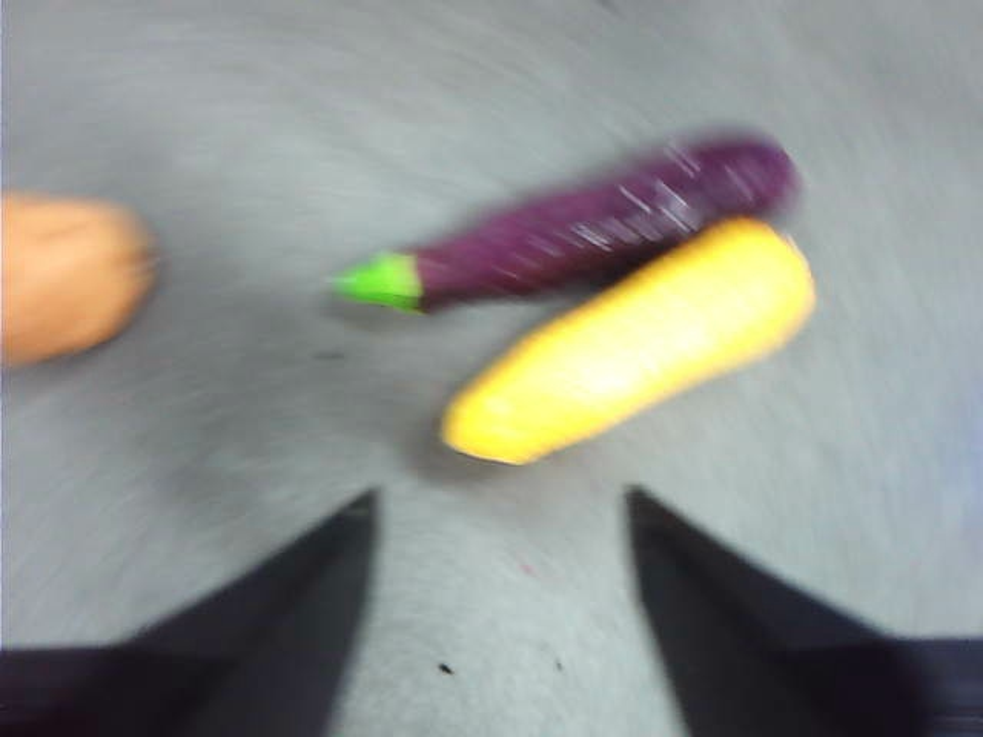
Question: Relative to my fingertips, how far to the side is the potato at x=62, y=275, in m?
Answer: 0.154 meters left

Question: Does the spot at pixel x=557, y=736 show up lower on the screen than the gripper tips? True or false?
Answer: true

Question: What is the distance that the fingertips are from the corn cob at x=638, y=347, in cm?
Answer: approx. 11.9 centimeters

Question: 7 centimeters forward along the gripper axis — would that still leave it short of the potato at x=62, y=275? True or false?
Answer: true

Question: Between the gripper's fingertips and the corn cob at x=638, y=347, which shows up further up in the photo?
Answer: the corn cob at x=638, y=347

